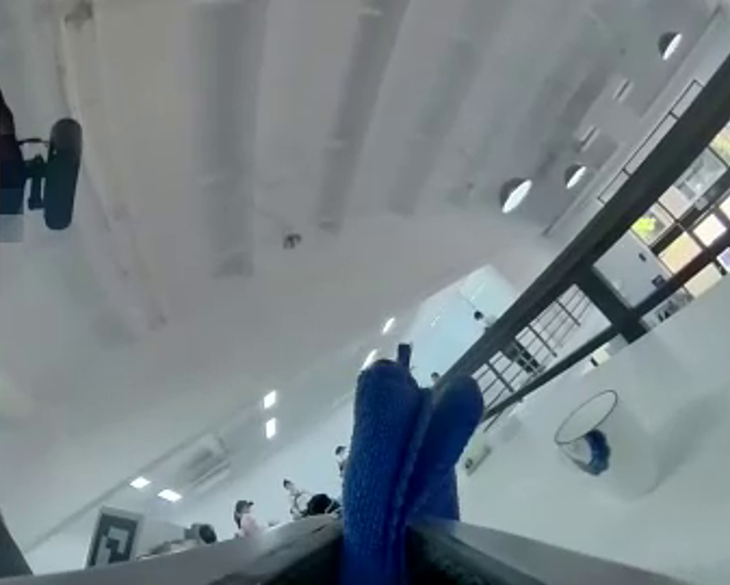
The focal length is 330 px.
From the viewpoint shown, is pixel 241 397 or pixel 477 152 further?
pixel 477 152

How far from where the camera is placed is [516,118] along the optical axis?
197.07 inches

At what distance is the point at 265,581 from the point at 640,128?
765.5cm

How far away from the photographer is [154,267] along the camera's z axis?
9.860 ft

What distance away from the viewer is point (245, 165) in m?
3.096

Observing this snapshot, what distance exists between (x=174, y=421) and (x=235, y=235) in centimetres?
215.2

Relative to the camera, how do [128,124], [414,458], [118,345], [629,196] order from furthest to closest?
1. [118,345]
2. [128,124]
3. [629,196]
4. [414,458]

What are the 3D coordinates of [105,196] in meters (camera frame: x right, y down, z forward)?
(-2.023, -0.834, 2.232)

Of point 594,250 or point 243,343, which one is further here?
point 243,343

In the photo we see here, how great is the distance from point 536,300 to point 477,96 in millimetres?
4616

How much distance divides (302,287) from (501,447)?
12.742ft

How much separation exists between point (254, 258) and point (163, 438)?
7.724 ft

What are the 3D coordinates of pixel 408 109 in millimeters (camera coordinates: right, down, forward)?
(522, -2330, 3998)

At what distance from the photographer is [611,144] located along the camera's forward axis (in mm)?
5272

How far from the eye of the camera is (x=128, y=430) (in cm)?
285.5

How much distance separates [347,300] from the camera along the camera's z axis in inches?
180.98

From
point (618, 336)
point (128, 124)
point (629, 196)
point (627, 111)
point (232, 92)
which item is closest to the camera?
point (629, 196)

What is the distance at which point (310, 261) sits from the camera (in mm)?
4589

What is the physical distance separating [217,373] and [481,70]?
5159mm

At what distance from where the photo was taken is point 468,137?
4.911 metres

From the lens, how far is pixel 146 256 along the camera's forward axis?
2.856 metres

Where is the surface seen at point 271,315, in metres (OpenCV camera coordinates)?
(-1.187, 0.270, 4.108)

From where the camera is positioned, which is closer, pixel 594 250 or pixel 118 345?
pixel 594 250
